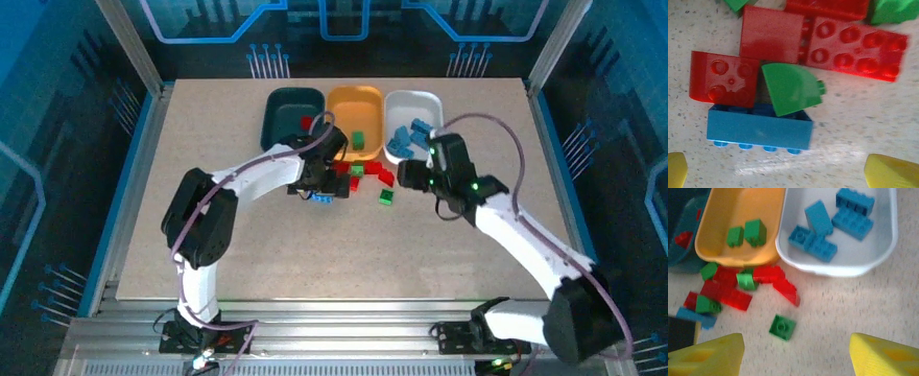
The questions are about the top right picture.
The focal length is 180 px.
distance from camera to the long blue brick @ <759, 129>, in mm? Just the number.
109
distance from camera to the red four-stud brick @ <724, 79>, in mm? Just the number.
114
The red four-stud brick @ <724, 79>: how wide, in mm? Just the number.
31
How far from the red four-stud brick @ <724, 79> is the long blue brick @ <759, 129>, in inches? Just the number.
1.5
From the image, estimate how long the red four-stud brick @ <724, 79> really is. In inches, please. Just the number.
1.7
